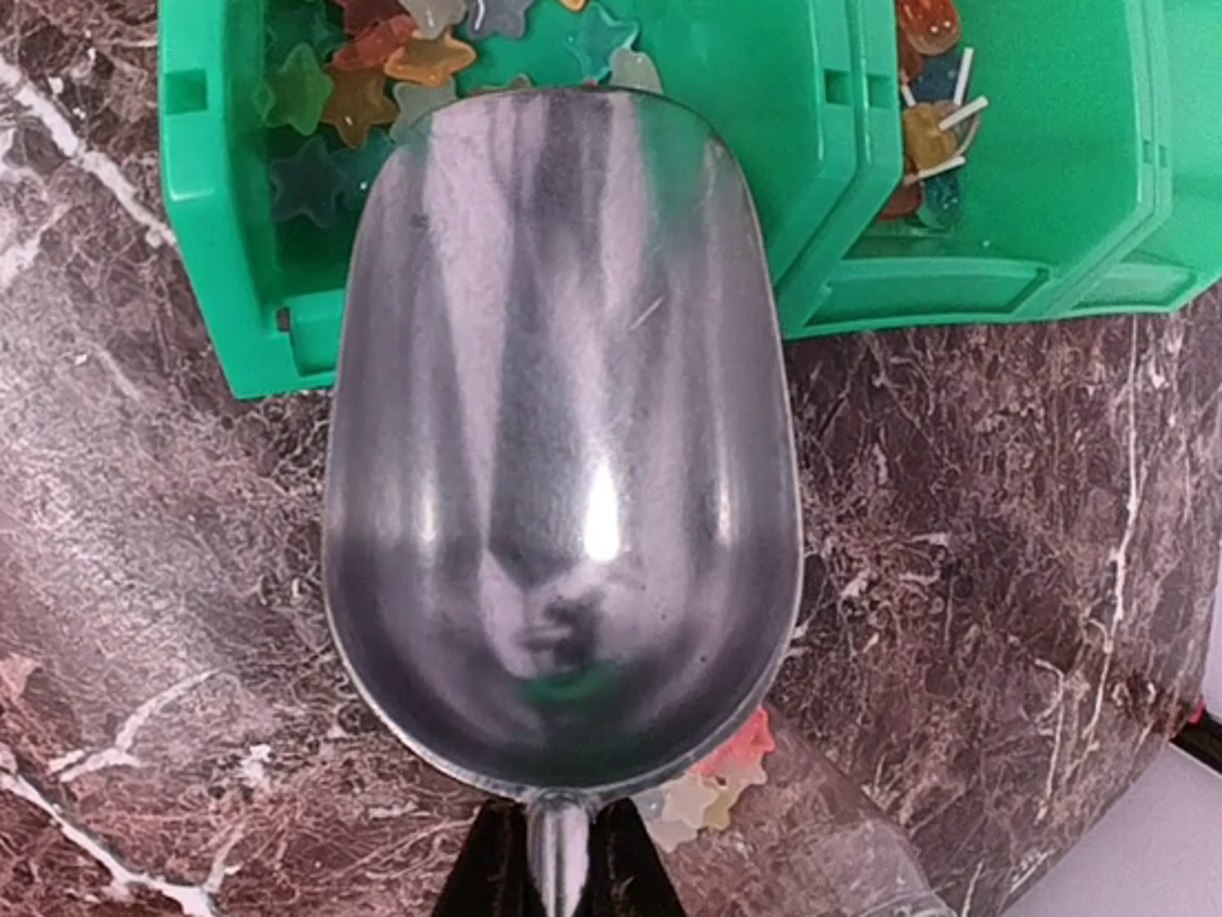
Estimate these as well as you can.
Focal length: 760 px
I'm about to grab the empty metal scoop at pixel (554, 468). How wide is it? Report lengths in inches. Maybe 2.4in.
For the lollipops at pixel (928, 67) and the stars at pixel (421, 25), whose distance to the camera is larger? The lollipops is more distant.
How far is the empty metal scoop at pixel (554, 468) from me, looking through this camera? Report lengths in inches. 3.7in.
